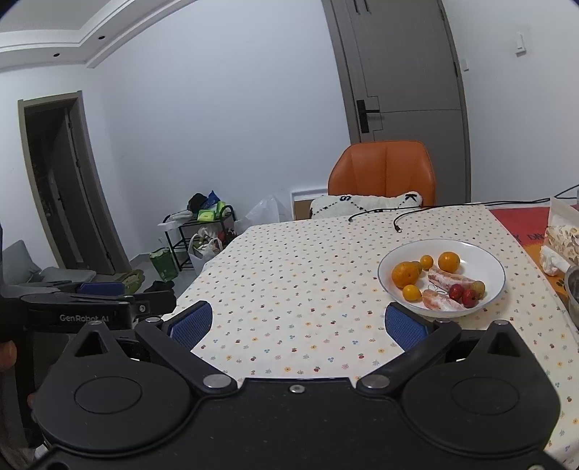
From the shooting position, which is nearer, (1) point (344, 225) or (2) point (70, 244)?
(1) point (344, 225)

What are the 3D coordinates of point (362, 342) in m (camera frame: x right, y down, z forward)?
(0.084, 0.135, 0.327)

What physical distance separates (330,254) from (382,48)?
66.37 inches

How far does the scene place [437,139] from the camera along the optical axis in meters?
1.644

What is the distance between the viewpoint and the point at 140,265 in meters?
2.618

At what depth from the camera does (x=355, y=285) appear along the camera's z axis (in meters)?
0.450

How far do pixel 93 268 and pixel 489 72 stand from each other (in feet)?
13.784

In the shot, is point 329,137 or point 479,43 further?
point 329,137

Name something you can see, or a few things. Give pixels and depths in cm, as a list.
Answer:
- fruits [407,274]: 38.4 cm

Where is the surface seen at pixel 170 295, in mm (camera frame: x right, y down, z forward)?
(-104, 47, 201)

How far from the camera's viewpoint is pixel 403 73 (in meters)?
1.501

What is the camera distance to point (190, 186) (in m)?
2.206

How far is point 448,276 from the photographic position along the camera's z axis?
1.205 ft

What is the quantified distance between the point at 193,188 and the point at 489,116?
2307 mm

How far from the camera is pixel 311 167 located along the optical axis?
194.4 cm

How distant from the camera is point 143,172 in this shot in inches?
88.43

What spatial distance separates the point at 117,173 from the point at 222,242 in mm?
1504

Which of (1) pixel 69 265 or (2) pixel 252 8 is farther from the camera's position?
(1) pixel 69 265
